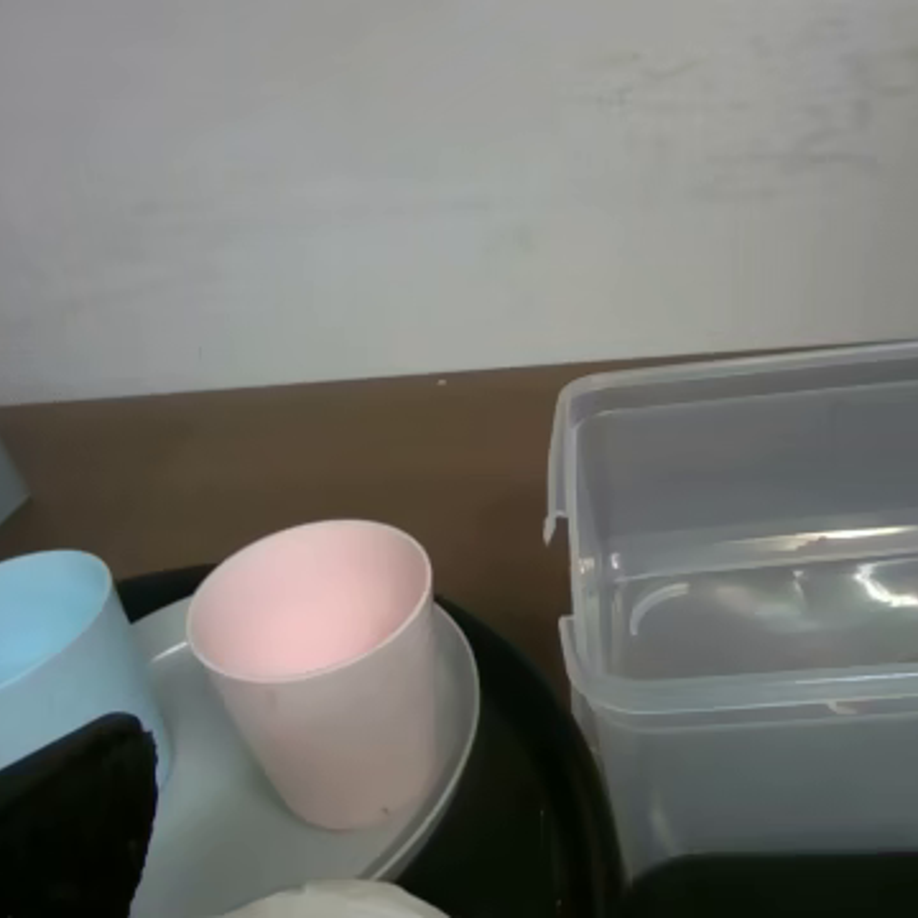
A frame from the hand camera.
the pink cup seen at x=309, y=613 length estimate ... 4.1 inches
